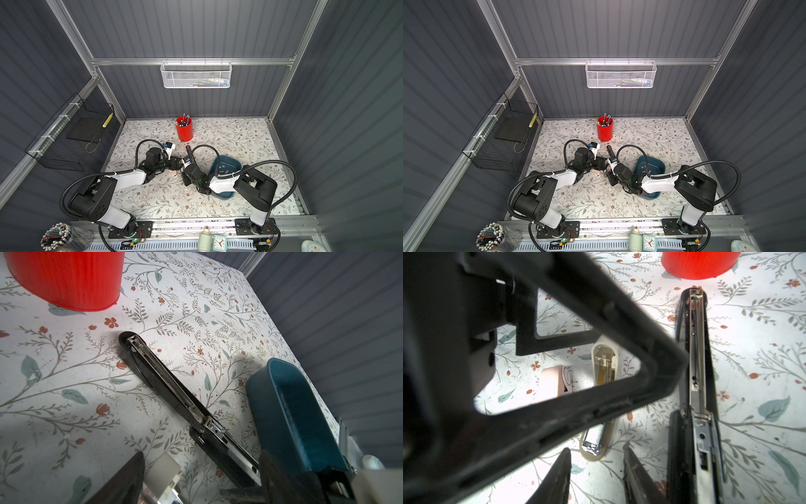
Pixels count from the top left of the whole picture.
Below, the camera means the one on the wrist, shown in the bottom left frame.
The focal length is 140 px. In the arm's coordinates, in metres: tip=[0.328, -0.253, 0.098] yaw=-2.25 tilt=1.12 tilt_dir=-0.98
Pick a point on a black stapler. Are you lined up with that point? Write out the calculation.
Black stapler: at (174, 387)
Where the gripper would land if it went straight down: (159, 466)
Offset right in the picture ≈ -0.004 m
Offset up in the picture ≈ 0.077 m
Picture right, in the arm's axes = (cos(yaw), sin(yaw)) = (cos(-2.25), sin(-2.25)) = (-0.628, -0.778)
Picture up, in the arm's axes = (-sin(yaw), cos(yaw)) = (0.778, -0.628)
Move = offset right · picture right + offset up · picture up = -0.004 · (-0.628, -0.778) + 0.077 · (0.778, -0.628) = (0.062, -0.045) m
New position = tip + move = (0.328, -0.253) + (0.062, -0.045) = (0.390, -0.298) m
Length of the move = √(0.062² + (-0.045)²) = 0.077 m
Lined up (within 0.02 m)? 0.077 ≥ 0.02, so no
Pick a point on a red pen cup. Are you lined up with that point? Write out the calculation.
Red pen cup: at (65, 278)
Where the gripper would land if it went straight down: (159, 466)
Offset right in the picture ≈ -0.134 m
Offset up in the picture ≈ 0.147 m
Picture right, in the arm's axes = (cos(yaw), sin(yaw)) = (cos(-2.25), sin(-2.25)) = (-0.628, -0.778)
Picture up, in the arm's axes = (-sin(yaw), cos(yaw)) = (0.778, -0.628)
Move = offset right · picture right + offset up · picture up = -0.134 · (-0.628, -0.778) + 0.147 · (0.778, -0.628) = (0.199, 0.012) m
New position = tip + move = (0.328, -0.253) + (0.199, 0.012) = (0.527, -0.241) m
Length of the move = √(0.199² + 0.012²) = 0.199 m
Lined up (within 0.02 m)? 0.199 ≥ 0.02, so no
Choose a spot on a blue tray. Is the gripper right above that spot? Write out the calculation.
Blue tray: at (272, 391)
Where the gripper would land if it went straight down: (159, 466)
Offset right in the picture ≈ 0.154 m
Offset up in the picture ≈ 0.099 m
Picture right, in the arm's axes = (cos(yaw), sin(yaw)) = (cos(-2.25), sin(-2.25)) = (-0.628, -0.778)
Picture up, in the arm's axes = (-sin(yaw), cos(yaw)) = (0.778, -0.628)
Move = offset right · picture right + offset up · picture up = 0.154 · (-0.628, -0.778) + 0.099 · (0.778, -0.628) = (-0.020, -0.182) m
New position = tip + move = (0.328, -0.253) + (-0.020, -0.182) = (0.308, -0.435) m
Length of the move = √((-0.020)² + (-0.182)²) = 0.183 m
Lined up (within 0.02 m)? 0.183 ≥ 0.02, so no
